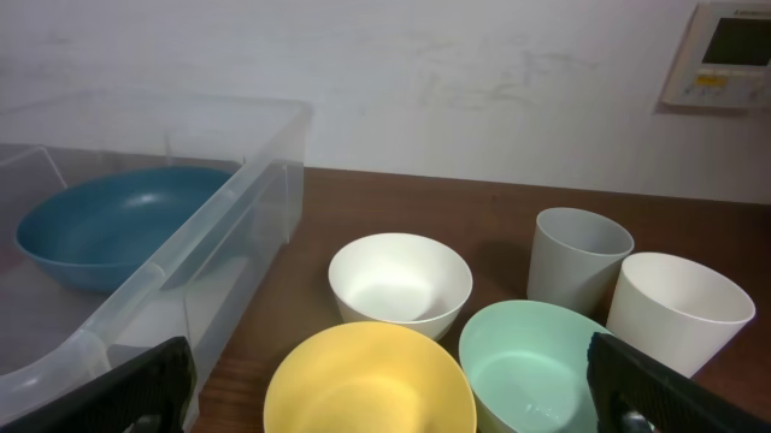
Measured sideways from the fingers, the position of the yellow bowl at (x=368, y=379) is 1.1cm left.
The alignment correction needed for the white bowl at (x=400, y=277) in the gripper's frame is 1.6cm right and 14.1cm down.
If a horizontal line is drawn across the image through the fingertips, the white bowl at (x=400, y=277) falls above it.
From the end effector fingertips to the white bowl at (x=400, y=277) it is 28.7cm.
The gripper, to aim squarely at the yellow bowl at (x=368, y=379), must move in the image down.
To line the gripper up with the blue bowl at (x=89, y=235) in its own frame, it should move 30.1cm left and 11.2cm down.
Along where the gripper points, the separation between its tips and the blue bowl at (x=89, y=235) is 27.8cm.
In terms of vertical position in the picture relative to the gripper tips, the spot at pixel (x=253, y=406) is further down.
